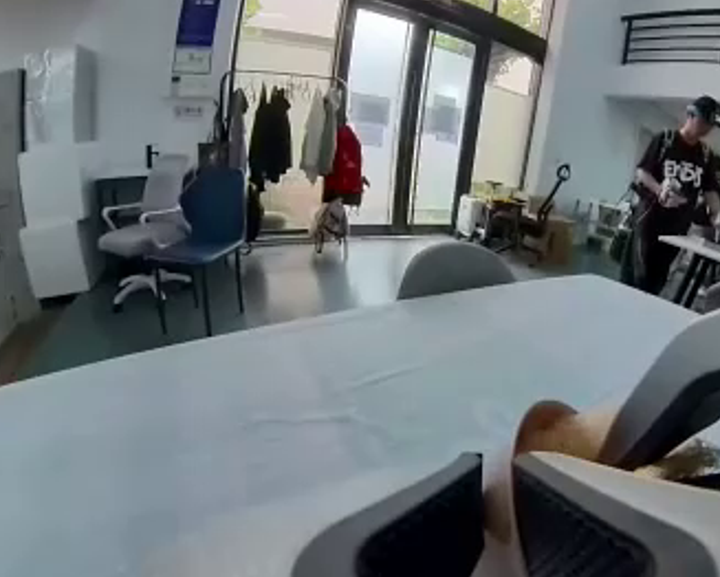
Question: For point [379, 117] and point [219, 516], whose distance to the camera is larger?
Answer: Point [379, 117].

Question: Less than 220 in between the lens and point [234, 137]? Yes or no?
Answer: Yes.

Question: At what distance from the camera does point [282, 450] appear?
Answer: Approx. 11 in.

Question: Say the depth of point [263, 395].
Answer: Approx. 14 in.

